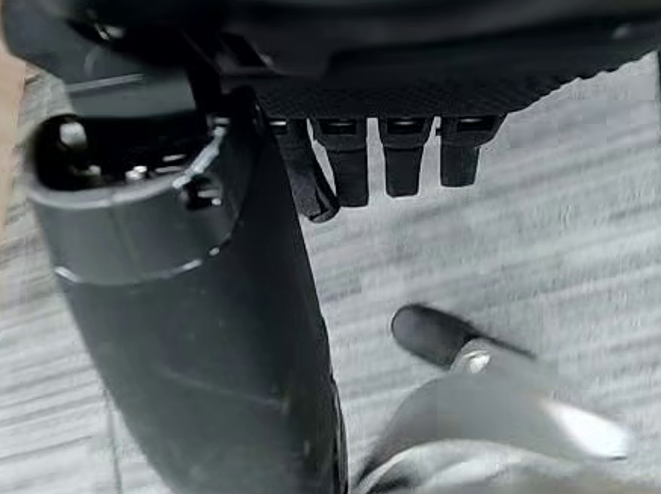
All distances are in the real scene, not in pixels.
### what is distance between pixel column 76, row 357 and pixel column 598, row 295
Around 73.0 cm, point to point.

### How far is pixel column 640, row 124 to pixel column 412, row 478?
That's roughly 55.8 cm.

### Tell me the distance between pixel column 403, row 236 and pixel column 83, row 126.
55.1 cm or so.

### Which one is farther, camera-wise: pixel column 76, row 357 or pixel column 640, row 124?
Pixel column 76, row 357 is the farther one.

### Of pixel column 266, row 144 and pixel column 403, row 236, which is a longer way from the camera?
I'd go with pixel column 403, row 236.

